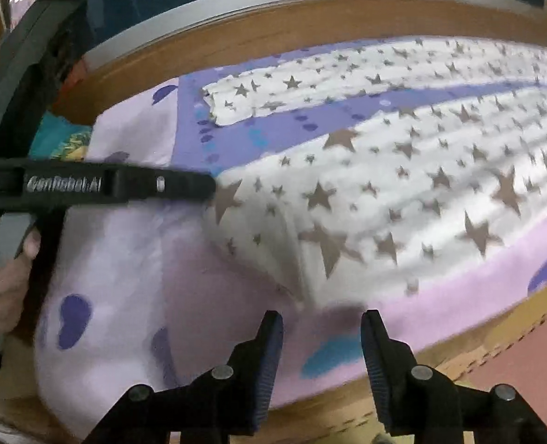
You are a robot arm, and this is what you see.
Distance of the surface at (117, 134) from camera < 16 centimeters? Yes or no?
=> no
What's the camera's distance to the surface at (478, 130)? Report lengths in cm.
=> 19.7 centimeters
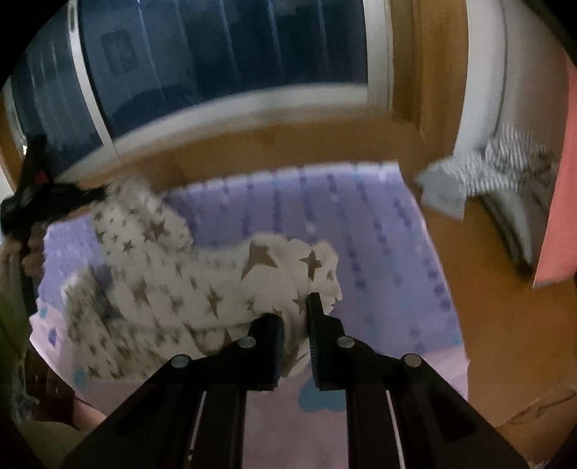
Distance of the purple mat @ (379, 231) from camera < 17 centimeters? Yes or no?
=> no
What's the camera's distance to the surface at (277, 300)? Report lengths in cm.
=> 10.9 centimeters
